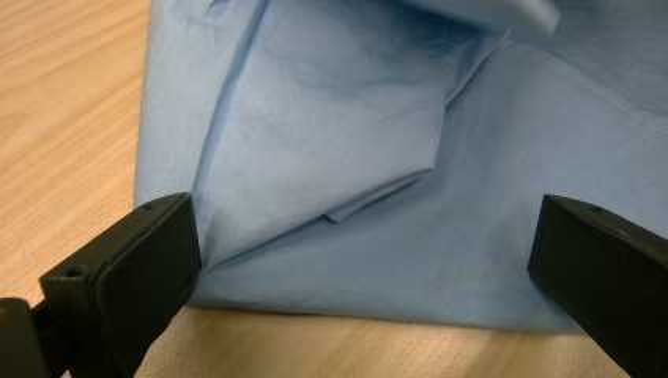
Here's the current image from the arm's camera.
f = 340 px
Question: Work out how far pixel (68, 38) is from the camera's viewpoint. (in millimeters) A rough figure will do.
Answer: 139 millimetres

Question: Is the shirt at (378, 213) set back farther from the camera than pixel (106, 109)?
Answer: nope

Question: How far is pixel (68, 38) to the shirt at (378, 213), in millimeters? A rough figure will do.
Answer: 146 millimetres

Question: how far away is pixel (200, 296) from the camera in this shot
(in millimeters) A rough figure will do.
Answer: 85 millimetres

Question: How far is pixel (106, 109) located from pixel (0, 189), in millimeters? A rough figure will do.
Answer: 40 millimetres

